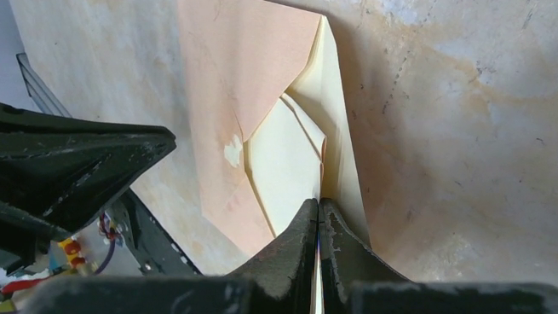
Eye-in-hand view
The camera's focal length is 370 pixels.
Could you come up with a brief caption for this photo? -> Gripper reaching into an open peach envelope
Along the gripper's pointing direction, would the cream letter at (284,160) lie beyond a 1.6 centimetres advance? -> yes
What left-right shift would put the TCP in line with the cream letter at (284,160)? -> left 1.6 centimetres
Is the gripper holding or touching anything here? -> The tips of its black jaws appear to be at the edge of the cream paper in the open envelope.
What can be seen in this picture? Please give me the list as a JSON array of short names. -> ["peach envelope", "cream paper", "black gripper jaws", "mottled stone-like surface", "blurry colourful items in the lower left corner"]
